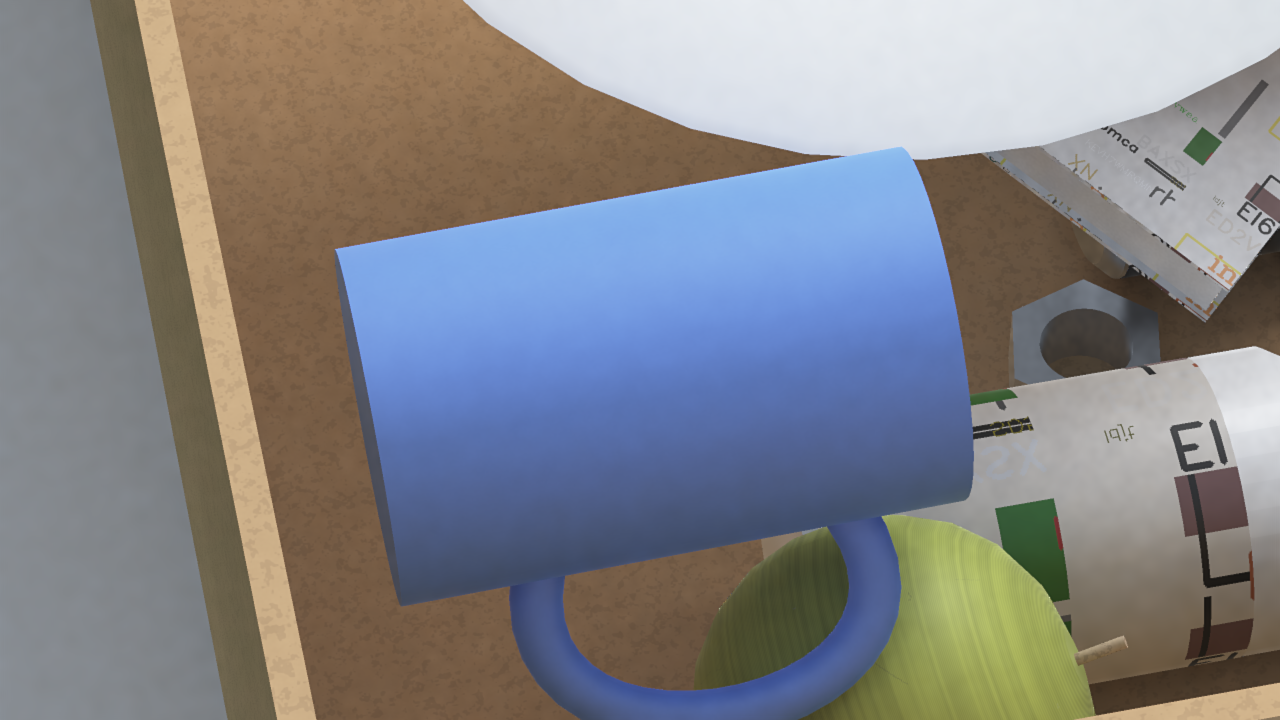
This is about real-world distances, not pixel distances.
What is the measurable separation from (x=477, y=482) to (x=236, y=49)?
306mm

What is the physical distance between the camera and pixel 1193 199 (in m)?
1.089

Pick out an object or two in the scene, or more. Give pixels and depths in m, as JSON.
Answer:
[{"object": "mug", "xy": [664, 403], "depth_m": 0.911}]

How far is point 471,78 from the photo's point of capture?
46.78 inches

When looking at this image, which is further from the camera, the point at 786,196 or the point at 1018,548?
the point at 1018,548

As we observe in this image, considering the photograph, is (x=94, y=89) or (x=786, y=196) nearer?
(x=786, y=196)

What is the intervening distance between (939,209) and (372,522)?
154mm

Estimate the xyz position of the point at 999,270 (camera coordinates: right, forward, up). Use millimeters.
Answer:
(81, 1153, 20)

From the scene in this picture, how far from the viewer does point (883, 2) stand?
3.274ft

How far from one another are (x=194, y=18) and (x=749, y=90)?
246mm

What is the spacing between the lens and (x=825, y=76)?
39.01 inches

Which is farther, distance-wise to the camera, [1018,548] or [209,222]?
[1018,548]

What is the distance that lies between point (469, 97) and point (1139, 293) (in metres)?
0.163

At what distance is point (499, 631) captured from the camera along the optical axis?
1.093 m

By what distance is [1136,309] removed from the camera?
1.124 m

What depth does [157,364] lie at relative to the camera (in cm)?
114.1

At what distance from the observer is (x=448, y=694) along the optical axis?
3.554 ft

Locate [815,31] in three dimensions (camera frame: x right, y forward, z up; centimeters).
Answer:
(3.4, 99.6, 6.4)
